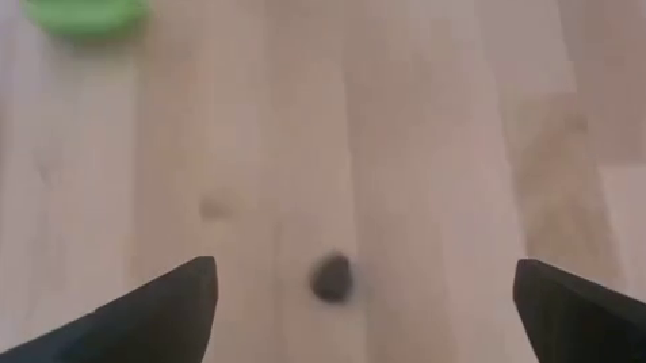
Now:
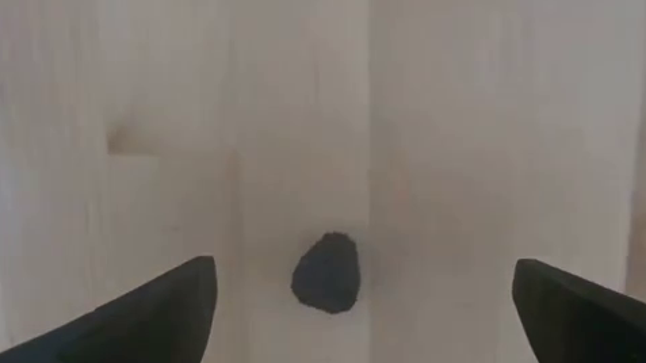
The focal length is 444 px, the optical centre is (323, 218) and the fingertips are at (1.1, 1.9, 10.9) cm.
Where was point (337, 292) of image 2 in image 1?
[338, 291]
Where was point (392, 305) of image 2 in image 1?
[379, 302]
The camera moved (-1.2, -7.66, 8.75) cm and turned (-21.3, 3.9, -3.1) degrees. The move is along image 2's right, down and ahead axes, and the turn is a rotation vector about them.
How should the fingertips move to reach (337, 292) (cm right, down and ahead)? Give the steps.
In image 1: (338, 291)
Lens distortion: small
With the camera's turn undone = (338, 291) rotated by (21.3, -3.9, 3.1) degrees = (308, 124)
Parallax in y = 124 - 292 = -168 px
Pixels from centre = 124 - 218 = -94 px
Depth = (focal length · move down - pixels from centre · move ahead) / parallax = (444 · (-7.66) - (-94) · 8.75) / (-168) = (-3401.04 - (-822.5)) / (-168) = -2578.54 / (-168) = 15.3 cm
Right of the camera = (x - centre x) · depth / focal length = (337 - 323) · 15.3 / 444 = 0.5 cm
Down from the camera = (y - centre y) · depth / focal length = (292 - 218) · 15.3 / 444 = 2.6 cm
From the fingertips = (right, down, depth) - fingertips = (0.5, 2.6, 15.3) - (1.1, 1.9, 10.9) = (-0.6, 0.7, 4.4) cm
Would the fingertips close on that exact spot? no
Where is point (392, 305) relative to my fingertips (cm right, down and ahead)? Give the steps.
In image 1: (379, 302)
Lens distortion: small
With the camera's turn undone = (379, 302) rotated by (21.3, -3.9, 3.1) degrees = (348, 137)
Parallax in y = 137 - 305 = -168 px
Pixels from centre = 137 - 218 = -81 px
Depth = (focal length · move down - pixels from centre · move ahead) / parallax = (444 · (-7.66) - (-81) · 8.75) / (-168) = (-3401.04 - (-708.75)) / (-168) = -2692.29 / (-168) = 16.0 cm
Right of the camera = (x - centre x) · depth / focal length = (392 - 323) · 16.0 / 444 = 2.5 cm
Down from the camera = (y - centre y) · depth / focal length = (305 - 218) · 16.0 / 444 = 3.1 cm
From the fingertips = (right, down, depth) - fingertips = (2.5, 3.1, 16.0) - (1.1, 1.9, 10.9) = (1.4, 1.2, 5.1) cm
Would the fingertips close on that exact spot? no
